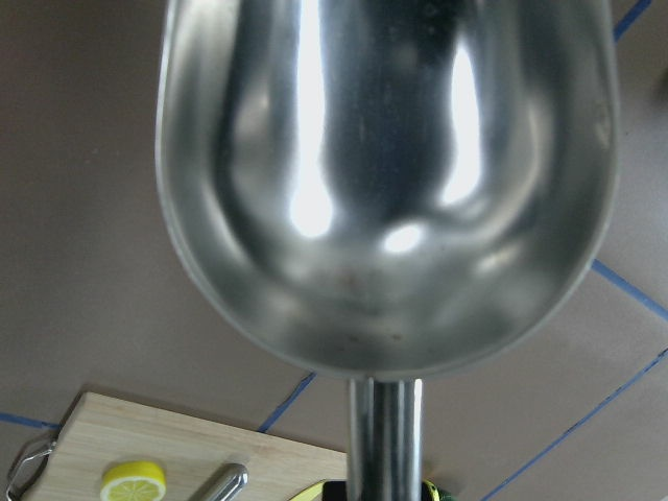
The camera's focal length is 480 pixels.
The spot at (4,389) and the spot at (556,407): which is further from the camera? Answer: The spot at (556,407) is the farther one.
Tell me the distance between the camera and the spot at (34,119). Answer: Roughly 294 mm from the viewpoint.
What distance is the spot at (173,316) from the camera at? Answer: That's 401 mm.
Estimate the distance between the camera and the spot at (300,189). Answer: That's 131 mm.
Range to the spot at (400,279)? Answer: That's 123 mm.
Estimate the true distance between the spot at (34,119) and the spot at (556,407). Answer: I'd say 630 mm.
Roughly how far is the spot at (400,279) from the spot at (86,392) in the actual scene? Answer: It's about 401 mm.
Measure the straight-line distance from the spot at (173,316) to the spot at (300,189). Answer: Roughly 306 mm in a straight line.
